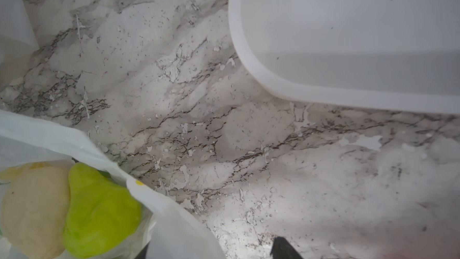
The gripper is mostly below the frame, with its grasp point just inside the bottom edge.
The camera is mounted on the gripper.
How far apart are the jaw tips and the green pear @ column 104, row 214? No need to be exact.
About 0.10 m.
